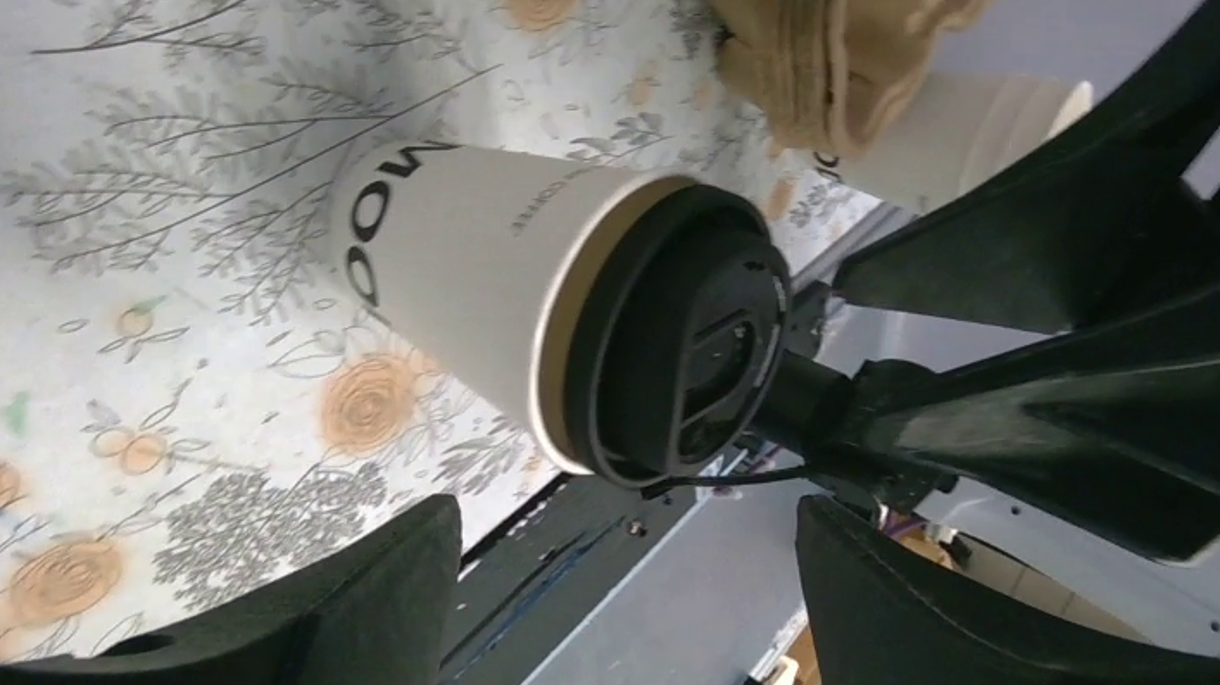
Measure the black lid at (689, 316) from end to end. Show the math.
Actual span ≈ 8.1 cm
Edge pixels: (613, 481), (743, 199)
Apparent span = sqrt((743 - 613)^2 + (481 - 199)^2) = 311 px
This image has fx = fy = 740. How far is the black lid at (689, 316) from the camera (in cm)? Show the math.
Distance = focal length * actual span / apparent span = 740 * 8.1 / 311 = 19.3 cm
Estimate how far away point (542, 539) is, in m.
0.411
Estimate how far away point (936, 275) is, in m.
0.213
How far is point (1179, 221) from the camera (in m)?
0.190
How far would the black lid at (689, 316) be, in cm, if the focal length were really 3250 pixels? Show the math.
Distance = focal length * actual span / apparent span = 3250 * 8.1 / 311 = 84.6 cm
